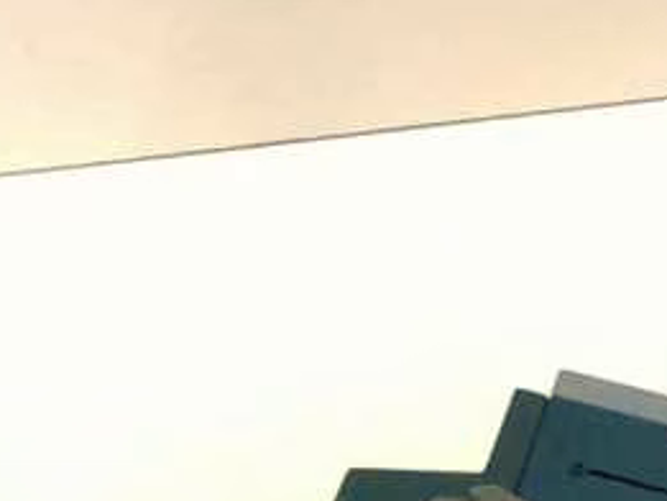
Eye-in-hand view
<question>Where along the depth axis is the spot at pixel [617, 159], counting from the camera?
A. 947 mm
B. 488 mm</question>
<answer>B.</answer>
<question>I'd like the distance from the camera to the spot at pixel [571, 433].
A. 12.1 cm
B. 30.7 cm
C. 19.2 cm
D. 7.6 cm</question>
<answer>B.</answer>
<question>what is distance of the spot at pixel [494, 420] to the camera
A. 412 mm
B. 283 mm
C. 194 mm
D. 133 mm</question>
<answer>A.</answer>
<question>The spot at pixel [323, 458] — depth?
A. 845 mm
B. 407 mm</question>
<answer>B.</answer>
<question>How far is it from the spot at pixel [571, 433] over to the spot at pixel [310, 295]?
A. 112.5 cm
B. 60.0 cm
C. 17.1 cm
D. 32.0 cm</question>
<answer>C.</answer>
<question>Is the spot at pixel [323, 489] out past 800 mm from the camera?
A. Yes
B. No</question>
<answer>B.</answer>
